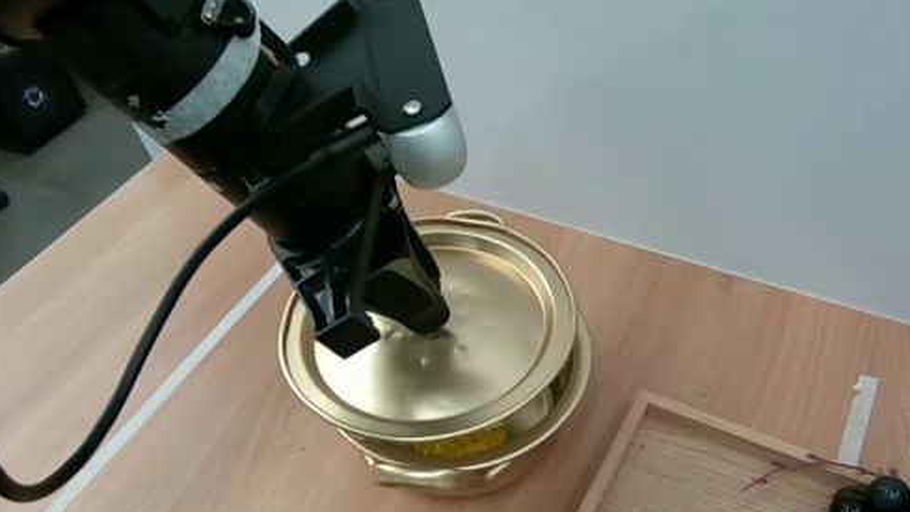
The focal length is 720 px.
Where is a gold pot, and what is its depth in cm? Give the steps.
Position in the image: (451, 410)
Edges: (337, 429), (569, 287)
Size in pixels = sqrt((569 - 337)**2 + (429 - 287)**2) = 272 px
Actual size ~ 15.5 cm
Distance from the camera = focal length * actual size / size in pixels = 720 * 15.5 / 272 = 41.0 cm
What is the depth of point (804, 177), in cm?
45.7
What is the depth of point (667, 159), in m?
0.50
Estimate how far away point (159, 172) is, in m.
0.70
